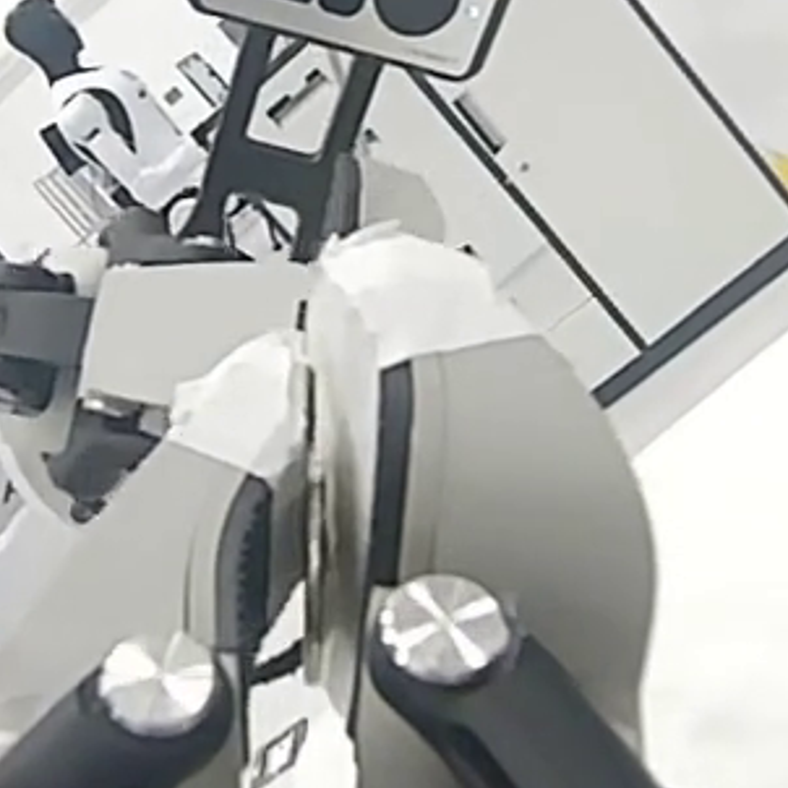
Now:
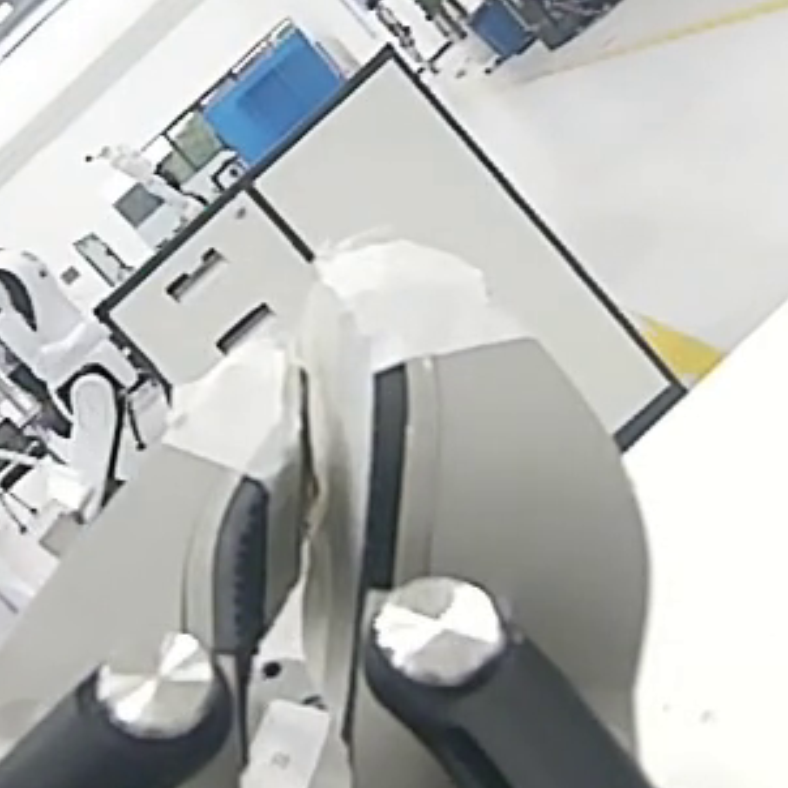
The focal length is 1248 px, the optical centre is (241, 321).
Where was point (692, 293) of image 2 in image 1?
out of view
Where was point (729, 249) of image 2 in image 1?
out of view
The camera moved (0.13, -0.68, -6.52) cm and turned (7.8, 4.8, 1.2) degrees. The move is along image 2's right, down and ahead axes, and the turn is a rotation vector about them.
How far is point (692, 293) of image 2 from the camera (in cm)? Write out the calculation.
Match in image 1: out of view, so can't triangulate
Depth by eye ≈ 283.7 cm
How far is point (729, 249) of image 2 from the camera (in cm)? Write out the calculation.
Match in image 1: out of view, so can't triangulate
Depth by eye ≈ 292.7 cm
